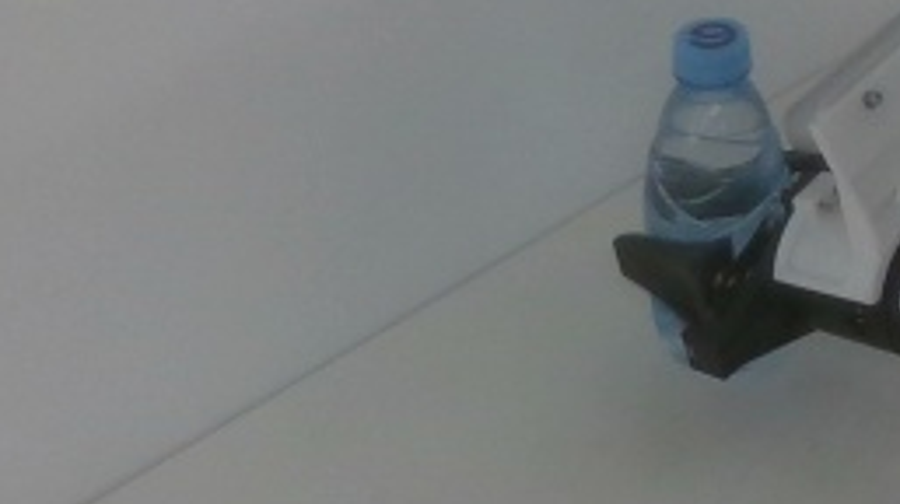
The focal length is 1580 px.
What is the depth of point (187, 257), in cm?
69.5
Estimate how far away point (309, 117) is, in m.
0.698
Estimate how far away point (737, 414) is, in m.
0.716
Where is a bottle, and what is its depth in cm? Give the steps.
Location: (716, 176)
Edges: (704, 240), (746, 38)
Size in pixels = √((746 − 704)² + (240 − 38)²) = 206 px
Actual size ≈ 8.4 cm
Distance = focal length × actual size / size in pixels = 1580 × 8.4 / 206 = 64.4 cm
